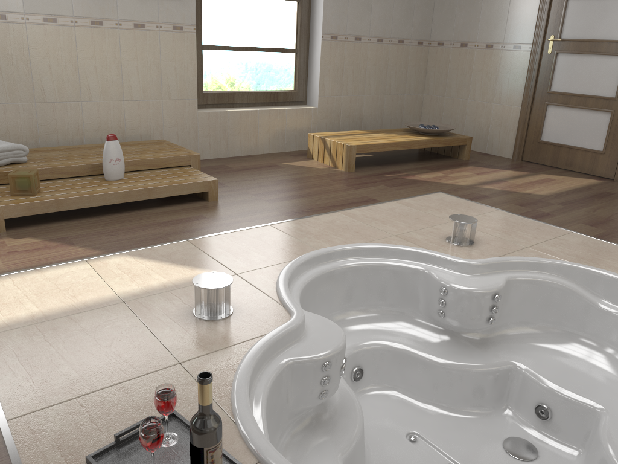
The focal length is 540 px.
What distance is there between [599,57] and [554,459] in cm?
359

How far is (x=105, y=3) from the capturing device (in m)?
3.74

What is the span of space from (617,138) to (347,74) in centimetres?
245

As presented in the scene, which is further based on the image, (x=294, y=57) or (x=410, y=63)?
(x=410, y=63)

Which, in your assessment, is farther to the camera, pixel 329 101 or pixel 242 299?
pixel 329 101

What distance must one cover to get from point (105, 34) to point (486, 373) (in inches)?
131

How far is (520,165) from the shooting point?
16.4 ft

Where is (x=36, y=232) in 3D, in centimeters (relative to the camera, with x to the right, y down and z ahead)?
(-139, 0, 272)

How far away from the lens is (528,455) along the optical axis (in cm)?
228

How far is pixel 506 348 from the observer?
2.63 meters

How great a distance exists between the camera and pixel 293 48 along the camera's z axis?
499cm

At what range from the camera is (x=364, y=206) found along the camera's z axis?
11.3ft

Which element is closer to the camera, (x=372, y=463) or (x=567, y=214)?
(x=372, y=463)

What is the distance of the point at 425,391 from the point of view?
2.57 m

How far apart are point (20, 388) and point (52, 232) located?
1.36m

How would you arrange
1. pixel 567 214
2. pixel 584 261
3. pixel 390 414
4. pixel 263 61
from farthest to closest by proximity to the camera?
pixel 263 61
pixel 567 214
pixel 584 261
pixel 390 414

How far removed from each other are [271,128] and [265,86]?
40 centimetres

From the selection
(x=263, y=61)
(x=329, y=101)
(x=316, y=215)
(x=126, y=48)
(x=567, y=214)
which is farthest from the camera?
(x=329, y=101)

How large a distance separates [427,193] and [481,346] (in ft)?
4.95

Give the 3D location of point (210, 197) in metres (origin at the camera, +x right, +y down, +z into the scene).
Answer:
(-0.62, -0.22, 3.39)

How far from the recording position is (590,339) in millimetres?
2592

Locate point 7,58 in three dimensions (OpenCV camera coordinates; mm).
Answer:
(-1956, -1126, 3472)

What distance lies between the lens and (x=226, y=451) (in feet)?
4.32
